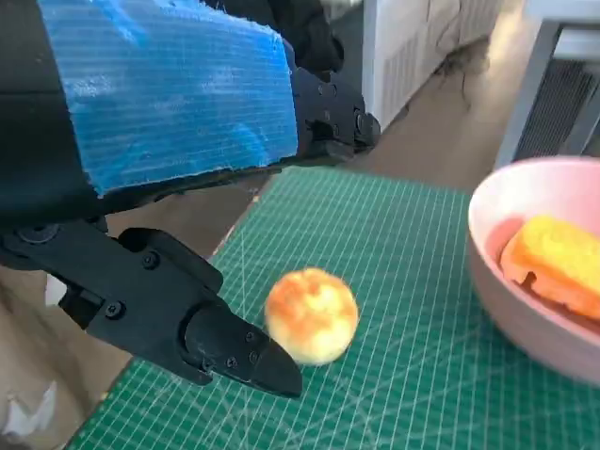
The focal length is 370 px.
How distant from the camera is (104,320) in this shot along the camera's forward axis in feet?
0.25

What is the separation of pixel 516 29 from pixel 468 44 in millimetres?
538

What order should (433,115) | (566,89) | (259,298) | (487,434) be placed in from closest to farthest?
(487,434) → (259,298) → (566,89) → (433,115)

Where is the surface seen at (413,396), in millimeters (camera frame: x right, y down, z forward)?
(85, 129, 274)

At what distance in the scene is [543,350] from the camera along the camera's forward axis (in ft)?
0.81

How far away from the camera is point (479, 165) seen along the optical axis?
1508 mm

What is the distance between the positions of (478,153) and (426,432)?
1534 mm

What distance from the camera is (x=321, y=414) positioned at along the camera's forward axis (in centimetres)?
27.0

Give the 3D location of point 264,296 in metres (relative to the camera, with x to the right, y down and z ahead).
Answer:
(-0.034, 0.068, 0.351)

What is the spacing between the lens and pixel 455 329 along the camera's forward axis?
0.31 m

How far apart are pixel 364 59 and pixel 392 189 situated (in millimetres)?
1119

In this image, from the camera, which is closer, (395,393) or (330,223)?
(395,393)

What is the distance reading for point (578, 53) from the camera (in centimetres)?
89.5

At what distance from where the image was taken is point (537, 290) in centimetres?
27.5

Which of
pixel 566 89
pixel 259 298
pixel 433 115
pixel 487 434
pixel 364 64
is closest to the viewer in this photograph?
pixel 487 434

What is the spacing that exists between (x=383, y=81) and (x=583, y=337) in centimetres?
147.7

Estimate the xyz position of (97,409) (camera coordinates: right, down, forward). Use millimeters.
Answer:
(-157, 143, 281)

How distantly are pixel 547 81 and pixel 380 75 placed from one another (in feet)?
1.92

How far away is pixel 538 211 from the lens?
335mm

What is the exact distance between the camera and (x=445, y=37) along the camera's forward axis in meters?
1.93

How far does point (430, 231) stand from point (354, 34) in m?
1.19

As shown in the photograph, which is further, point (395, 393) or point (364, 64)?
point (364, 64)

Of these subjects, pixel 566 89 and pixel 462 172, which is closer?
pixel 566 89
